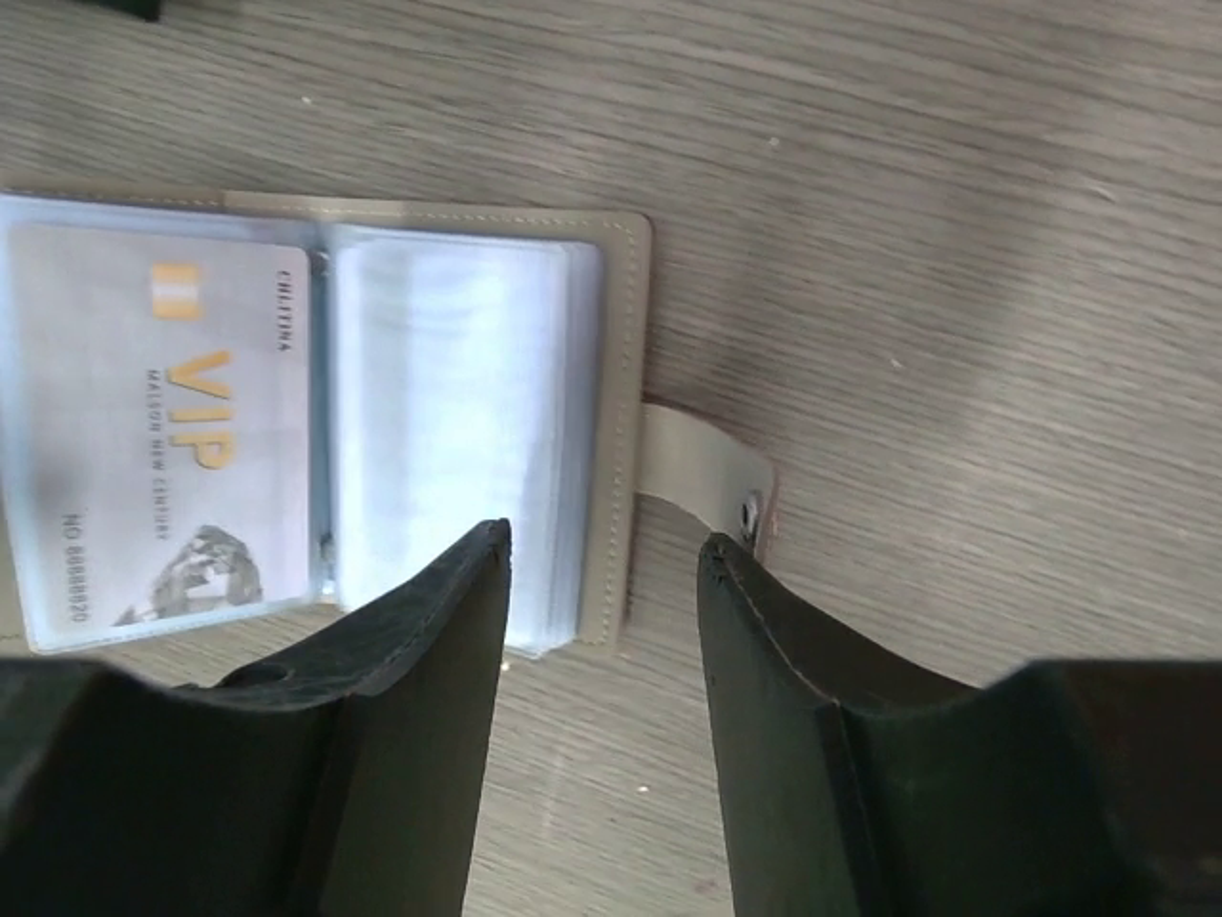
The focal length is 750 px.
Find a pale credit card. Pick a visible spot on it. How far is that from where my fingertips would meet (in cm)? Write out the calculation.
Where the fingertips would meet: pixel (599, 548), depth ~ 14.9 cm
Pale credit card: pixel (159, 505), depth ~ 16.2 cm
Forward = object depth - fingertip depth = 16.2 - 14.9 = 1.3 cm
Right of the fingertips ~ -9.6 cm
Down from the fingertips ~ -0.8 cm
Total distance = sqrt(forward**2 + right**2 + down**2) = sqrt(1.3**2 + (-9.6)**2 + (-0.8)**2) = 9.7 cm
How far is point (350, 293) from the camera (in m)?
0.168
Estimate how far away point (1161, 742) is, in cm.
3.2
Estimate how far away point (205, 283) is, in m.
0.156
